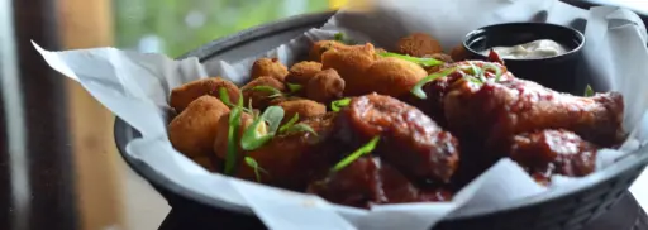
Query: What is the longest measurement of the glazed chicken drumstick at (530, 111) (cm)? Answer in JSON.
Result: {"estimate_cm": 8.3}
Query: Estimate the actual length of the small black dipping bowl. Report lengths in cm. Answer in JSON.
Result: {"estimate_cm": 6.5}
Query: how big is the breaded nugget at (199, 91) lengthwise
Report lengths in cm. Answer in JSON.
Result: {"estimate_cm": 3.7}
